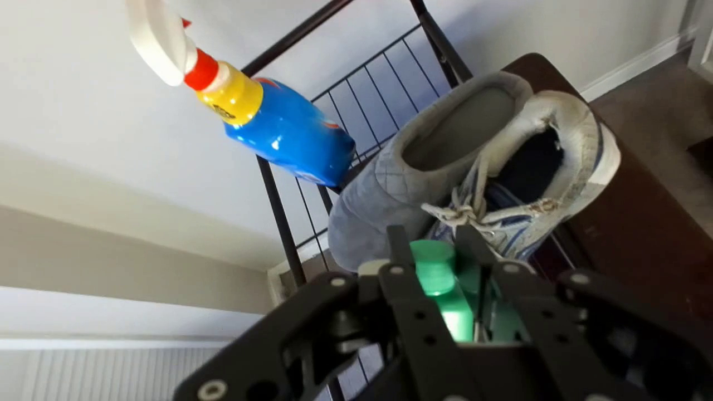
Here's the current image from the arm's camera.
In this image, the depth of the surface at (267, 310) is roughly 164.4 cm.
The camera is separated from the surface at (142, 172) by 101.1 cm.
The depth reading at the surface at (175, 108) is 89.4 cm.
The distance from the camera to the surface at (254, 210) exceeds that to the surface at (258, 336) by 123.5 cm.
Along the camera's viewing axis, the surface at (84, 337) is 117.9 cm out.
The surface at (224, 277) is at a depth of 149.5 cm.
